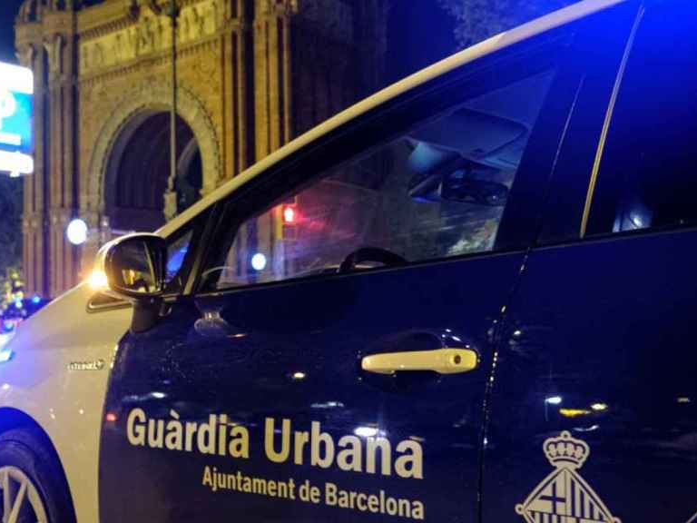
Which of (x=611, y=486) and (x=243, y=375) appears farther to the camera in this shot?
(x=243, y=375)

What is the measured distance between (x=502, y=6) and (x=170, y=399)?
1242 centimetres

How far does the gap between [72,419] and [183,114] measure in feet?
98.4

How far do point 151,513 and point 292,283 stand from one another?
2.53ft

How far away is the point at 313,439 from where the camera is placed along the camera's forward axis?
2008 millimetres

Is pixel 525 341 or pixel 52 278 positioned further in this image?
pixel 52 278

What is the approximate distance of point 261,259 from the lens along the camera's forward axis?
3.22 meters

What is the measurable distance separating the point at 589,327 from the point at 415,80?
0.96 metres

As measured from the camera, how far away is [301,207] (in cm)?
319

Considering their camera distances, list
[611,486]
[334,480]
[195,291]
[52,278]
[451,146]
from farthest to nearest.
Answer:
[52,278] → [451,146] → [195,291] → [334,480] → [611,486]

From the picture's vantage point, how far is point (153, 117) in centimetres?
3425

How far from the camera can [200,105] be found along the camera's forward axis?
31.0 metres

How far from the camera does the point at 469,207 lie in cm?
327

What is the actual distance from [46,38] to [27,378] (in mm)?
36509

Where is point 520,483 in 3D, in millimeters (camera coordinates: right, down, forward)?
(311, 401, 1611)

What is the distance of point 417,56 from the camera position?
31.8 m

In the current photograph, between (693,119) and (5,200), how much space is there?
160 feet

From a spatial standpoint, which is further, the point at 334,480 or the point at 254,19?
the point at 254,19

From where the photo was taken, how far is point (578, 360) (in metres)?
1.58

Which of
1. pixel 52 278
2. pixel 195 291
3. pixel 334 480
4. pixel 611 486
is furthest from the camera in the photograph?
pixel 52 278

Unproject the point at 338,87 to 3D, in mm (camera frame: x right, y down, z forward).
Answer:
(-339, -6136, 31299)

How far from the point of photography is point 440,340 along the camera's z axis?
1.82 meters

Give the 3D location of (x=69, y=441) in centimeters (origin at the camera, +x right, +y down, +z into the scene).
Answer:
(-88, 57, 276)
